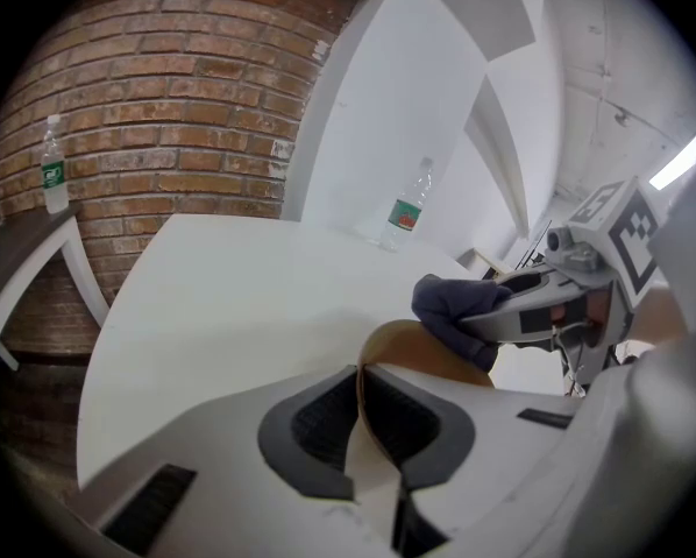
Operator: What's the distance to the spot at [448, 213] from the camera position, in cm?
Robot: 91.5cm
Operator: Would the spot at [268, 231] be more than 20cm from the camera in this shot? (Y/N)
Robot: Y
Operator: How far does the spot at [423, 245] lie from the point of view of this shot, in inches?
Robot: 22.5in
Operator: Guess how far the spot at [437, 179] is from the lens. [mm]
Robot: 472mm
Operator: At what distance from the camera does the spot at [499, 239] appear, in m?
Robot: 1.635m
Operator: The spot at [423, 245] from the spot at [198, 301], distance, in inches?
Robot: 23.9in
